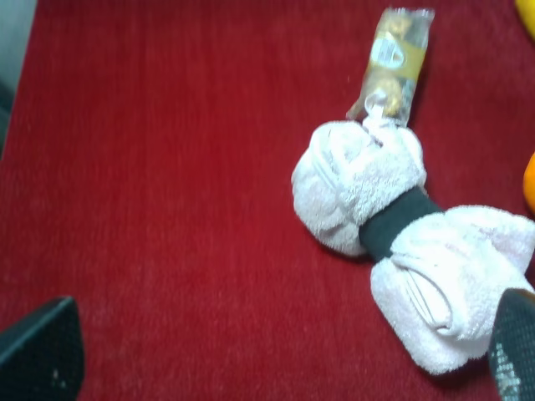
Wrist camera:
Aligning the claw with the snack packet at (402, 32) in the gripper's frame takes 5in to the right and 1in up.
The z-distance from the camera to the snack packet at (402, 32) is 18in.
